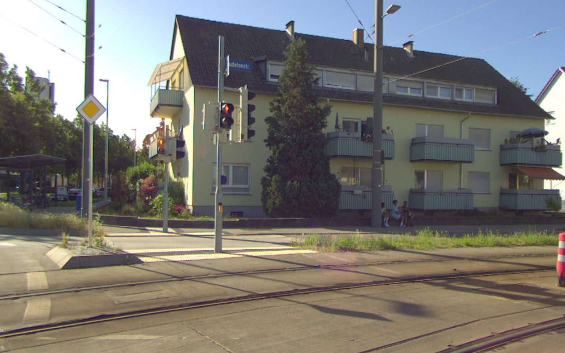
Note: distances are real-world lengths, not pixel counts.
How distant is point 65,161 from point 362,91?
62.7 meters

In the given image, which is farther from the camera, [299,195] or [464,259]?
[299,195]

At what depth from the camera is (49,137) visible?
161ft

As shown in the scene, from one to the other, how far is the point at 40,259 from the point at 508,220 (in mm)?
21881

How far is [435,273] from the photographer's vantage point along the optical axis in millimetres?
7693

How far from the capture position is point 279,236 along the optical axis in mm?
13520

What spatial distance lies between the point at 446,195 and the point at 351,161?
6104mm

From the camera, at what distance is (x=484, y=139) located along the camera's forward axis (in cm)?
3051

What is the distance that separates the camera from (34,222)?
1317 centimetres

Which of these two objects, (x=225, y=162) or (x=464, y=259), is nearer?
(x=464, y=259)

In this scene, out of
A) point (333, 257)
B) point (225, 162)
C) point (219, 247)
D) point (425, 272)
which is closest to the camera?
point (425, 272)

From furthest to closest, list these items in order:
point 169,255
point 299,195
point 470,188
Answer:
point 470,188 → point 299,195 → point 169,255

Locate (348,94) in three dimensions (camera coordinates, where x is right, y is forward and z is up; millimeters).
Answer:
(3735, 25818, 4496)

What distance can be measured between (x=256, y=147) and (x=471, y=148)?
14885 millimetres

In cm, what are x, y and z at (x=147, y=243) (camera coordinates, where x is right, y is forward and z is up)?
(-316, 1023, -151)

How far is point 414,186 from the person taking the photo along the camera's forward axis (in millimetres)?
27100

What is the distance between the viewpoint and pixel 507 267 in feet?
28.5

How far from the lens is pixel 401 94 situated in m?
27.9

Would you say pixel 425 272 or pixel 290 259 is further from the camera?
pixel 290 259

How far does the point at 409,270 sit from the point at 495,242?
566 centimetres

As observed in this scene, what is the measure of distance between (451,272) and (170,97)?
815 inches

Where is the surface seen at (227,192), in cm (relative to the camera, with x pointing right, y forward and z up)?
(-294, 2337, -79)

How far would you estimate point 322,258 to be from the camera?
28.6 ft
